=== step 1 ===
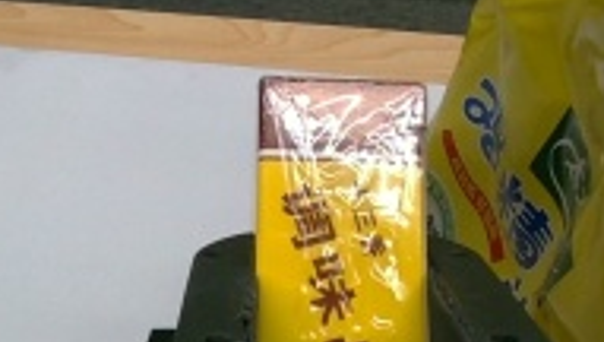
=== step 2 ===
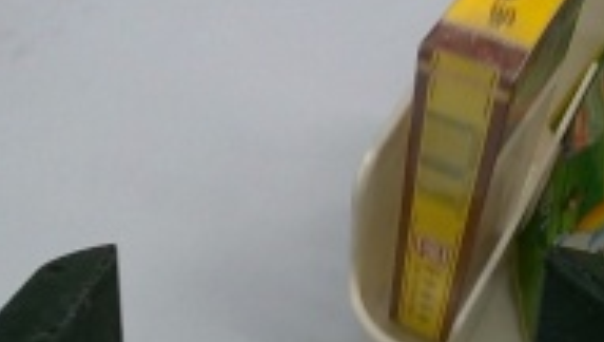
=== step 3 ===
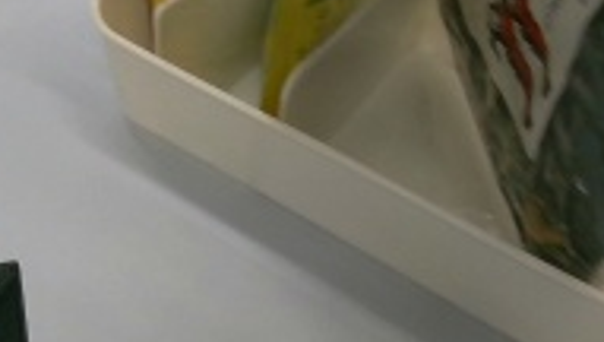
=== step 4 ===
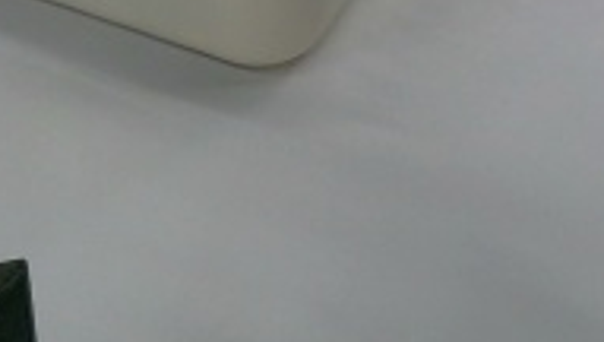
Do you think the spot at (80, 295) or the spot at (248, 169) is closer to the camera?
The spot at (80, 295)
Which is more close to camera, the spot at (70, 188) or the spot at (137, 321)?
The spot at (137, 321)
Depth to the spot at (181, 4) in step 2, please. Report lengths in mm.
381 millimetres
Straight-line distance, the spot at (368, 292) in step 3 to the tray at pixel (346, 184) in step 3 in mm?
46 millimetres
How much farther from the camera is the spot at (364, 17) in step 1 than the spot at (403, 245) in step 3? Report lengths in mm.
1120 millimetres
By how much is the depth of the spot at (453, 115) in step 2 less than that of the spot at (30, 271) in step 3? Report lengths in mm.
63 millimetres
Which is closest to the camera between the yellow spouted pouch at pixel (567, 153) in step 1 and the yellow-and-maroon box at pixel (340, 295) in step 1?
The yellow-and-maroon box
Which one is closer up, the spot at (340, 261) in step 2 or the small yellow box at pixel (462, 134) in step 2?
The small yellow box at pixel (462, 134) in step 2
